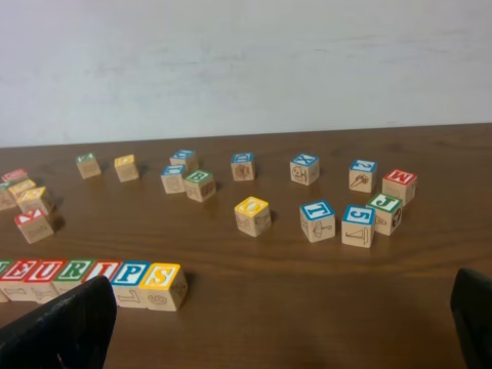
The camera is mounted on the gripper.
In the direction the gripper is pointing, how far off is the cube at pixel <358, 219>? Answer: Ignoring sideways offset, the cube at pixel <358, 219> is ahead of the fingertips along the gripper's axis by 22.0 centimeters.
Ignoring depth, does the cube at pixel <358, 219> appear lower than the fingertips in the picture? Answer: No.
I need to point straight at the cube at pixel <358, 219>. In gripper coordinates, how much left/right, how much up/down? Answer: The in-plane displacement from the gripper axis to the cube at pixel <358, 219> amounts to 8.1 centimeters right and 10.3 centimeters down.
